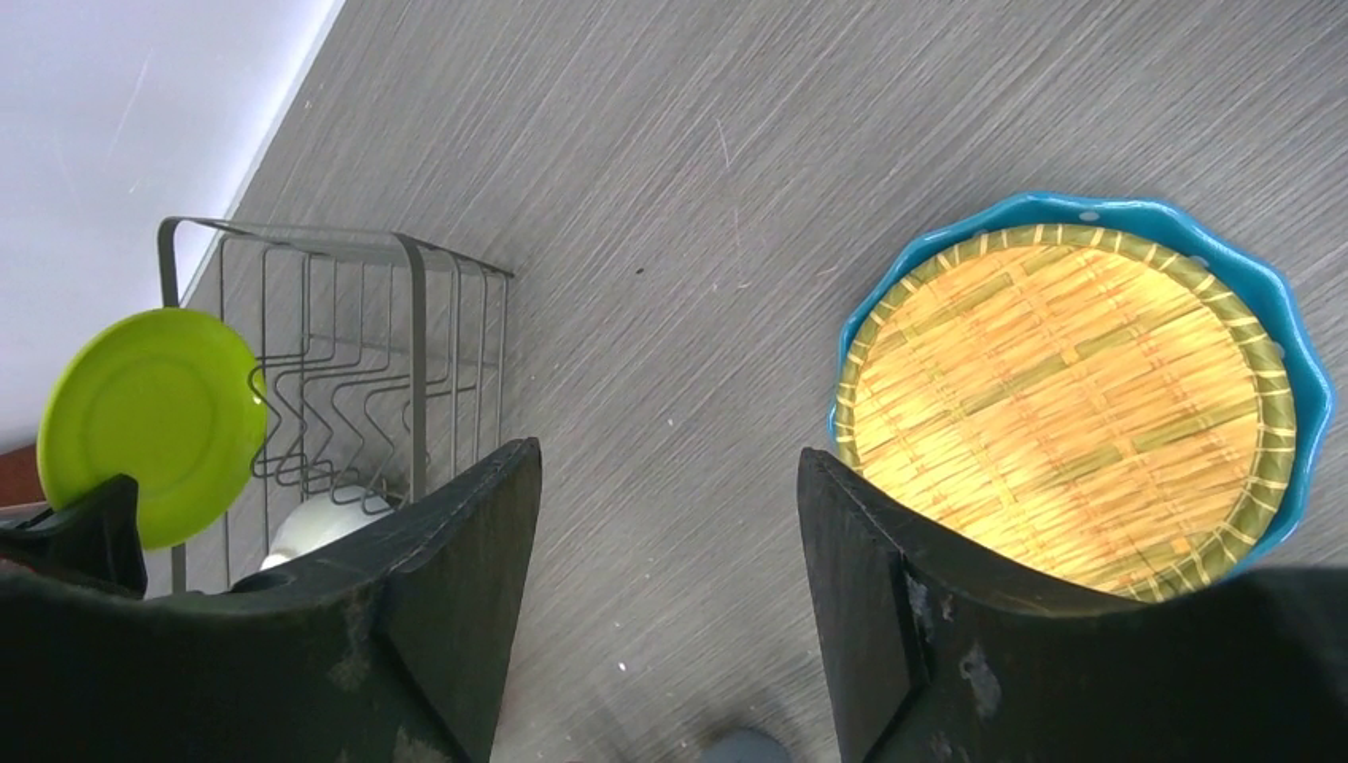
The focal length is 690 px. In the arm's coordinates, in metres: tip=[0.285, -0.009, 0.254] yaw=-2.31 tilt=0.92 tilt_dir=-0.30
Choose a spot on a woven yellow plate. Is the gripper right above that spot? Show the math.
Woven yellow plate: pixel (1064, 393)
Going straight down, the gripper lands at: (886, 390)
Error right in the picture ≈ 0.077 m
Error up in the picture ≈ 0.001 m
Picture right, in the arm's axes = (cos(yaw), sin(yaw)) = (cos(-2.31), sin(-2.31)) = (-0.674, -0.739)
Picture up, in the arm's axes = (-sin(yaw), cos(yaw)) = (0.739, -0.674)
Move = error right · picture right + error up · picture up = 0.077 · (-0.674, -0.739) + 0.001 · (0.739, -0.674) = (-0.051, -0.058) m
Target = tip + move = (0.285, -0.009) + (-0.051, -0.058) = (0.234, -0.067) m
Distance to move = √((-0.051)² + (-0.058)²) = 0.077 m
Lined up (within 0.02 m)? 0.077 ≥ 0.02, so no
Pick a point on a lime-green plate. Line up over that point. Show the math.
Lime-green plate: pixel (156, 412)
Going straight down, the gripper lands at: (886, 390)
Error right in the picture ≈ -0.418 m
Error up in the picture ≈ -0.022 m
Picture right, in the arm's axes = (cos(yaw), sin(yaw)) = (cos(-2.31), sin(-2.31)) = (-0.674, -0.739)
Picture up, in the arm's axes = (-sin(yaw), cos(yaw)) = (0.739, -0.674)
Move = error right · picture right + error up · picture up = -0.418 · (-0.674, -0.739) + (-0.022) · (0.739, -0.674) = (0.265, 0.324) m
Target = tip + move = (0.285, -0.009) + (0.265, 0.324) = (0.550, 0.315) m
Distance to move = √(0.265² + 0.324²) = 0.419 m
Lined up before the move (within 0.02 m)? 0.419 ≥ 0.02, so no
